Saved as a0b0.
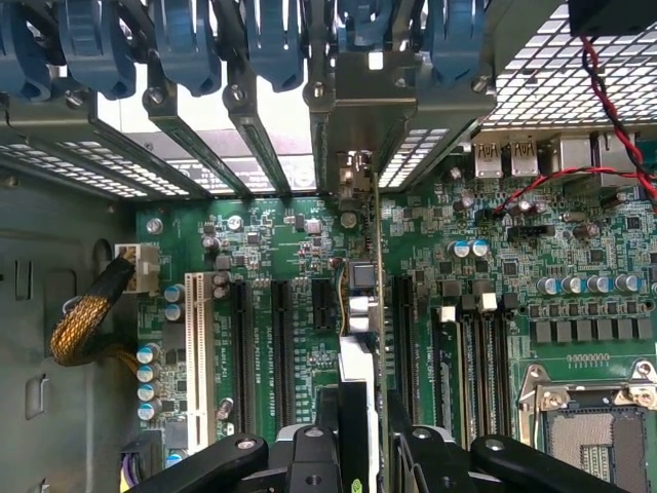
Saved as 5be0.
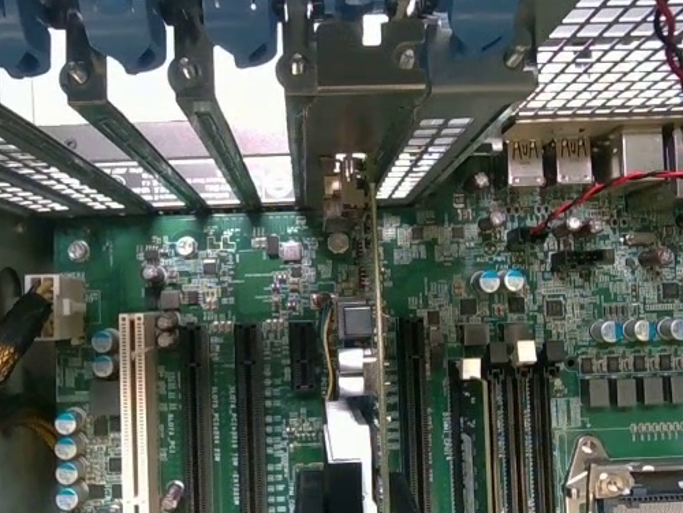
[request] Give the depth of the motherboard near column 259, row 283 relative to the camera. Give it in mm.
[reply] 206 mm
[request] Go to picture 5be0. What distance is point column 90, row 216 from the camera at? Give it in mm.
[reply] 203 mm
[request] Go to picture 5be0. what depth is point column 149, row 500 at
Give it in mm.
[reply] 185 mm
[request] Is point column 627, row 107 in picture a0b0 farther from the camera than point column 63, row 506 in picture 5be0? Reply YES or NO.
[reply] NO
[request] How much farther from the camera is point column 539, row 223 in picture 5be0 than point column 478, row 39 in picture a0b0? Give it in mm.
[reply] 113 mm
